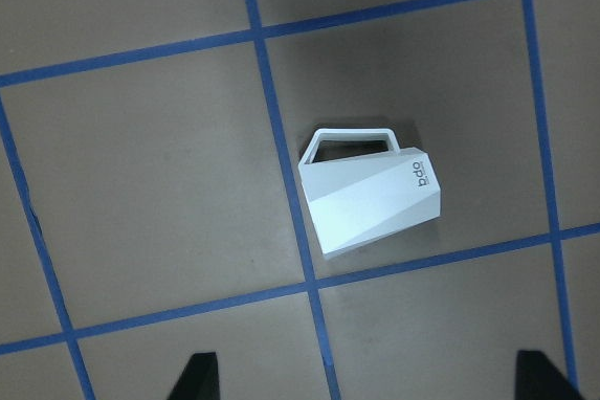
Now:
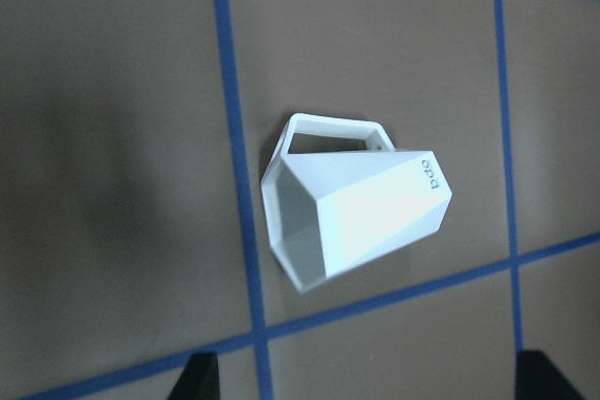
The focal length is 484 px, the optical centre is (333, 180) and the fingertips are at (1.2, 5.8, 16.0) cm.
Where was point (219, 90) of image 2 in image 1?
[266, 116]
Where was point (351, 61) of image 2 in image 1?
[370, 77]
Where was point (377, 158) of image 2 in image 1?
[374, 163]
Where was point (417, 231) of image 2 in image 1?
[407, 220]
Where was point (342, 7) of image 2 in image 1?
[359, 35]
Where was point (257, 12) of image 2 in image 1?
[289, 54]
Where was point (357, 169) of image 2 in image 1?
[352, 174]
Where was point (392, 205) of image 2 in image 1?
[379, 201]
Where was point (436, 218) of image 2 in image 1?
[427, 208]
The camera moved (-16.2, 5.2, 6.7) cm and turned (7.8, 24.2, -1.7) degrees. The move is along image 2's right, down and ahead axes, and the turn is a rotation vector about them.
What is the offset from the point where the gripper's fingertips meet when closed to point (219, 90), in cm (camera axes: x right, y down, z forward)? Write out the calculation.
Match in image 1: (266, 116)
Lens distortion: small
With the camera's turn undone = (266, 116) rotated by (-7.8, -24.2, 1.7) degrees = (33, 173)
Disparity in x = 33 - 219 = -186 px
Pixels from centre = 33 - 333 = -300 px
Depth = (focal length * move right - pixels from centre * move ahead) / disparity = (484 * (-16.2) - (-300) * 6.7) / (-186) = (-7840.8 - (-2010)) / (-186) = -5830.8 / (-186) = 31.3 cm
Right of the camera = (x - centre x) * depth / focal length = (219 - 333) * 31.3 / 484 = -7.4 cm
Down from the camera = (y - centre y) * depth / focal length = (90 - 180) * 31.3 / 484 = -5.8 cm
From the fingertips = (right, down, depth) - fingertips = (-7.4, -5.8, 31.3) - (1.2, 5.8, 16.0) = (-8.6, -11.6, 15.3) cm
If I closed now, would that point be between the fingertips? no
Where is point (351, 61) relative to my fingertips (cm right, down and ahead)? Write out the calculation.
Match in image 1: (370, 77)
Lens distortion: small
With the camera's turn undone = (370, 77) rotated by (-7.8, -24.2, 1.7) degrees = (162, 139)
Disparity in x = 162 - 351 = -189 px
Pixels from centre = 162 - 333 = -171 px
Depth = (focal length * move right - pixels from centre * move ahead) / disparity = (484 * (-16.2) - (-171) * 6.7) / (-189) = (-7840.8 - (-1145.7)) / (-189) = -6695.1 / (-189) = 35.4 cm
Right of the camera = (x - centre x) * depth / focal length = (351 - 333) * 35.4 / 484 = 1.3 cm
Down from the camera = (y - centre y) * depth / focal length = (61 - 180) * 35.4 / 484 = -8.7 cm
From the fingertips = (right, down, depth) - fingertips = (1.3, -8.7, 35.4) - (1.2, 5.8, 16.0) = (0.1, -14.5, 19.4) cm
If I closed now, would that point be between the fingertips? no
